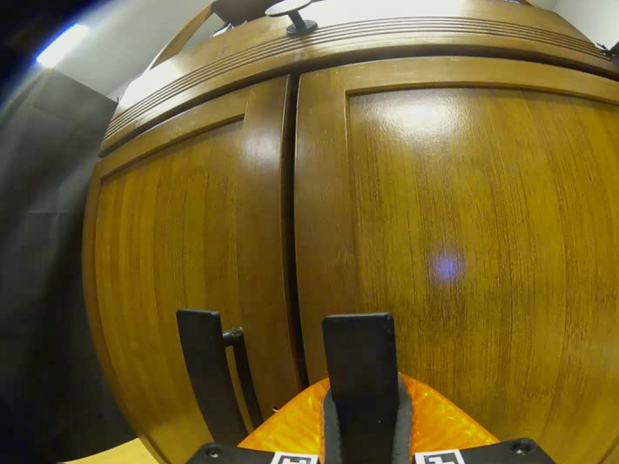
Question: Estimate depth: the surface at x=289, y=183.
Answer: 16.5 cm

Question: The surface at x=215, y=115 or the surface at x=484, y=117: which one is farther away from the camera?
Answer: the surface at x=215, y=115

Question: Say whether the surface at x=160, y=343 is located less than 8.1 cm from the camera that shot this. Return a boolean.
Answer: false

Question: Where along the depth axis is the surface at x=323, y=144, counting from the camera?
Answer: 16.0 cm

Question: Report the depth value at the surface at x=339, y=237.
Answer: 14.8 cm

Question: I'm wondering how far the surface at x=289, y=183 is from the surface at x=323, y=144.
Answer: 3.3 cm

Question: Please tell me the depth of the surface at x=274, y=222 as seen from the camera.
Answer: 15.8 cm

